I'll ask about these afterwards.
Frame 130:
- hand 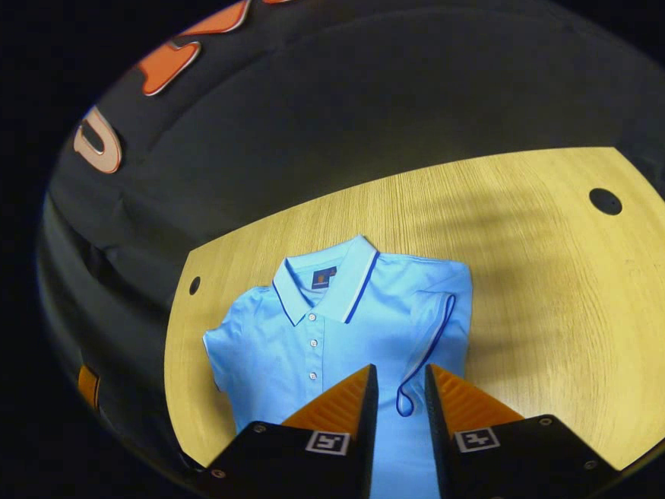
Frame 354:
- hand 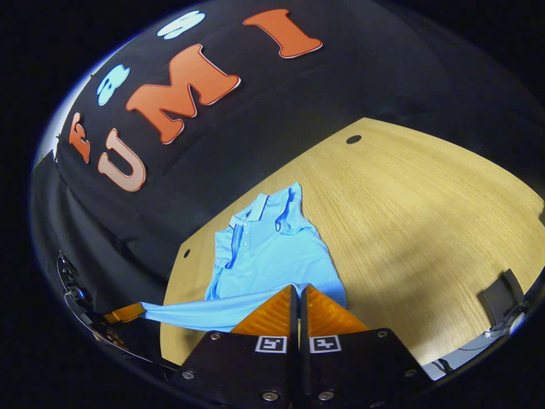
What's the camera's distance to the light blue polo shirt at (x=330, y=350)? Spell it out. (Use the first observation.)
twenty-five centimetres
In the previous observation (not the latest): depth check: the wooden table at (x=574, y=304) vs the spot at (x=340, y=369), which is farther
the spot at (x=340, y=369)
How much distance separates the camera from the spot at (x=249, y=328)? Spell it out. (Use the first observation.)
thirty-three centimetres
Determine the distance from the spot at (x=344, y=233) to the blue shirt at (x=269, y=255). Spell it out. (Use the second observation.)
sixteen centimetres
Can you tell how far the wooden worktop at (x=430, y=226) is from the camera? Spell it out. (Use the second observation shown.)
eighteen centimetres
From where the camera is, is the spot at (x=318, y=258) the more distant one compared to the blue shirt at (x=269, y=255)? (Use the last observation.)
no
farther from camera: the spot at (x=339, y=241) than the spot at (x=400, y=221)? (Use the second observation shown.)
yes
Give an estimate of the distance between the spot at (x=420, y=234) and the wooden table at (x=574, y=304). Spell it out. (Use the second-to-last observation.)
twenty centimetres
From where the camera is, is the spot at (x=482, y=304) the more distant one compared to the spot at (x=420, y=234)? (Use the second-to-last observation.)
no
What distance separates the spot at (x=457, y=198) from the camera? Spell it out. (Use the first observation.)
twenty-eight centimetres
